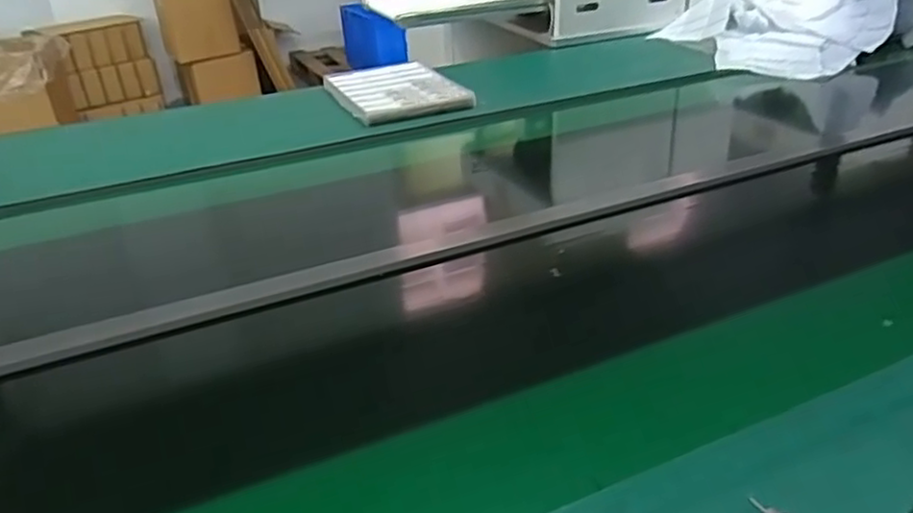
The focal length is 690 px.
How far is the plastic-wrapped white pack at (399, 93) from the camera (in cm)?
147.2
